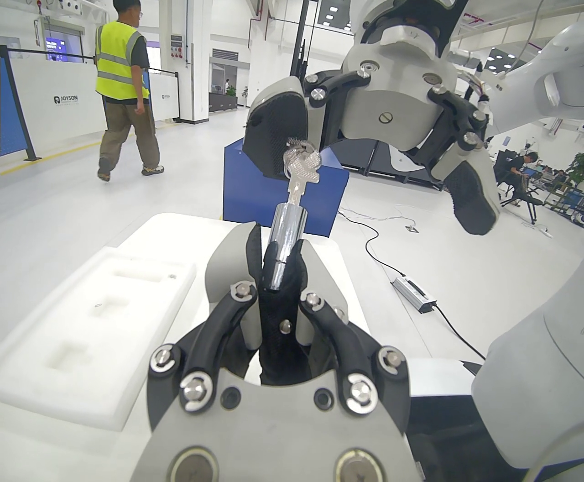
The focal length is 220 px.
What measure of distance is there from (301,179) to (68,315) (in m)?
0.421

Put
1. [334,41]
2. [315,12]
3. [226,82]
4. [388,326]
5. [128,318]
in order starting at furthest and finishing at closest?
[226,82], [334,41], [315,12], [388,326], [128,318]

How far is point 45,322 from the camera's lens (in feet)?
0.993

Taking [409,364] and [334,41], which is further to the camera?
[334,41]

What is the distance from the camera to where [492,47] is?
4014 millimetres

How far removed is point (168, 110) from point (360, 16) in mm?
6287

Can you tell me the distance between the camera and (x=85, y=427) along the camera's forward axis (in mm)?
240

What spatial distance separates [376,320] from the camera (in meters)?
1.244

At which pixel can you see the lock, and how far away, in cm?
(283,242), 12.0 cm

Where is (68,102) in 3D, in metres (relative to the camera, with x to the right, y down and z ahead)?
(-2.809, -1.894, 2.645)

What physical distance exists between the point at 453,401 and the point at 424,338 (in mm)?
699

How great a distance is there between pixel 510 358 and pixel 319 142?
16.45 inches

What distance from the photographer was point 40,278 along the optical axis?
1.086 metres

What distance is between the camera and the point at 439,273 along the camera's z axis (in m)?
1.780

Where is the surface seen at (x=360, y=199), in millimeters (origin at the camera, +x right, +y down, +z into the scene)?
(1114, -624, 2987)

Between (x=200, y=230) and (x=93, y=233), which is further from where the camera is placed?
(x=93, y=233)

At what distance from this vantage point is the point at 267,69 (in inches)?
229.12

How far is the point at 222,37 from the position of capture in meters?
5.530
